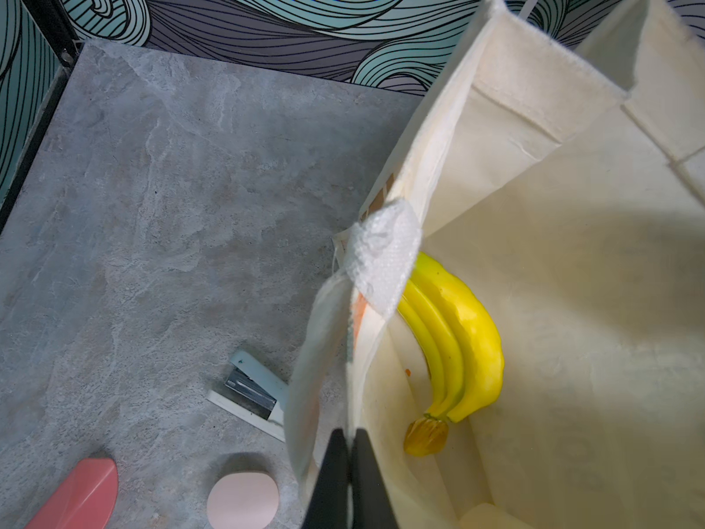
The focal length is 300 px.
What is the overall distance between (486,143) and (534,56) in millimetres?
50

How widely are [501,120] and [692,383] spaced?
0.215 metres

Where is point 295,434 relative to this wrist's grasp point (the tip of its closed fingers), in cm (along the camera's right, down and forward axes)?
(-1.7, 0.5, 1.2)

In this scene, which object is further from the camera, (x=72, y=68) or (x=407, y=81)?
(x=407, y=81)

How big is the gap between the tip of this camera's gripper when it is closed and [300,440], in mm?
21

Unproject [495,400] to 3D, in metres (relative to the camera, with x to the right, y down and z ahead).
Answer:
(0.145, 0.130, 0.302)

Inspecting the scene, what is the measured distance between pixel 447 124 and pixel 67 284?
0.389 metres

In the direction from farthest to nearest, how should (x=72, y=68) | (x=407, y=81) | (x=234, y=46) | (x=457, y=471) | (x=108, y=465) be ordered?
1. (x=407, y=81)
2. (x=234, y=46)
3. (x=72, y=68)
4. (x=457, y=471)
5. (x=108, y=465)

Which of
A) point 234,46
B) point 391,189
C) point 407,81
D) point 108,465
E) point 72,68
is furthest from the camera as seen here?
point 407,81

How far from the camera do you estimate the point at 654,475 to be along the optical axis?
208 millimetres

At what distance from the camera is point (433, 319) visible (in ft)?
1.022

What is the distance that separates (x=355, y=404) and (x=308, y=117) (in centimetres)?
47.1

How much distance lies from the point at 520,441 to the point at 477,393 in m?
0.055

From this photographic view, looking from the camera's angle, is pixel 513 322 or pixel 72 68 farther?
pixel 72 68

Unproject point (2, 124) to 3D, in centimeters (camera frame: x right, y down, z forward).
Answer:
(-44.0, -16.4, 36.4)

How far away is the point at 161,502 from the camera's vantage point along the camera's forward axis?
9.84 inches

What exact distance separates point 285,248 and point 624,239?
0.317 meters

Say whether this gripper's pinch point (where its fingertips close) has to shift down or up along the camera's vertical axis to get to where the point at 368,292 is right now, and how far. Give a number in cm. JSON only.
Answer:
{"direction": "up", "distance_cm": 4.5}

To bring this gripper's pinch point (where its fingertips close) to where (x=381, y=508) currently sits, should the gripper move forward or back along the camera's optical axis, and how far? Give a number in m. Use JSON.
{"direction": "back", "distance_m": 0.031}

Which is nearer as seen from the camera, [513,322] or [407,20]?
[513,322]

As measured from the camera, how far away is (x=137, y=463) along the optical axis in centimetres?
25.7

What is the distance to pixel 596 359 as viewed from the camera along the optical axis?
0.810ft

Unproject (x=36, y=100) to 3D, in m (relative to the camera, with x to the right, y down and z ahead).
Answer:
(-0.451, -0.218, 0.414)

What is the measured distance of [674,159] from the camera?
155 millimetres

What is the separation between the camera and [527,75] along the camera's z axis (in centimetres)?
12.7

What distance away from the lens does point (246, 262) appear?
1.169 feet

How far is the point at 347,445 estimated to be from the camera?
0.081m
